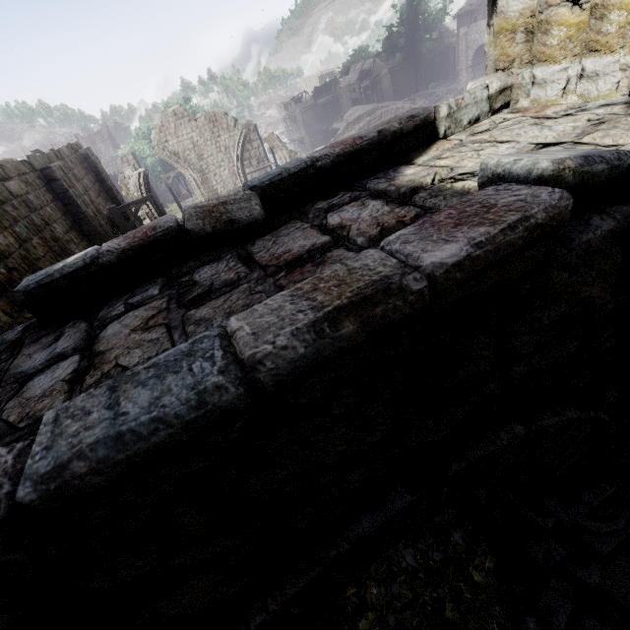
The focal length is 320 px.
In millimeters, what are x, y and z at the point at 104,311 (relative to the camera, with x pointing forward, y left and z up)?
(1996, 1332, 22)

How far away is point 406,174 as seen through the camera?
2301mm

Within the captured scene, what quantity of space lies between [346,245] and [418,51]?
68069mm

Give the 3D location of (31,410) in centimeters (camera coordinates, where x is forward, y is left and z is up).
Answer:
(138, 124, -42)

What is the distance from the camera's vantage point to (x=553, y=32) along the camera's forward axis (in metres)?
2.34

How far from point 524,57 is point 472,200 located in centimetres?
262

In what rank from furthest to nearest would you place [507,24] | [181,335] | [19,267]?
1. [19,267]
2. [507,24]
3. [181,335]

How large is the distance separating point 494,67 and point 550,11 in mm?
539

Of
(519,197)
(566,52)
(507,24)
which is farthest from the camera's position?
(507,24)

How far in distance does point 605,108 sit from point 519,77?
90 centimetres

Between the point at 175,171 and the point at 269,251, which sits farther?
the point at 175,171

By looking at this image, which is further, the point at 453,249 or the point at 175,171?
the point at 175,171

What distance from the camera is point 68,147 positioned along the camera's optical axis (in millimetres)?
12711

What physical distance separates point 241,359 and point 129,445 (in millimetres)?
314

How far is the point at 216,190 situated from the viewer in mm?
20500

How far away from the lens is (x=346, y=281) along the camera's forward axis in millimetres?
945

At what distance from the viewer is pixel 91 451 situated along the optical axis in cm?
72

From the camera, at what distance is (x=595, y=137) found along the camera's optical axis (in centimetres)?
184

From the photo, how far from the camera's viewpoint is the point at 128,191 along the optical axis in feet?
88.6

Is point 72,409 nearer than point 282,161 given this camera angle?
Yes

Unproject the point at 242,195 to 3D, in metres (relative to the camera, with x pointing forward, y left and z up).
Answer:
(2.28, 0.52, 0.86)

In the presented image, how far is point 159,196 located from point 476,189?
70.8 metres

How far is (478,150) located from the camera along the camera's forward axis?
2248 millimetres
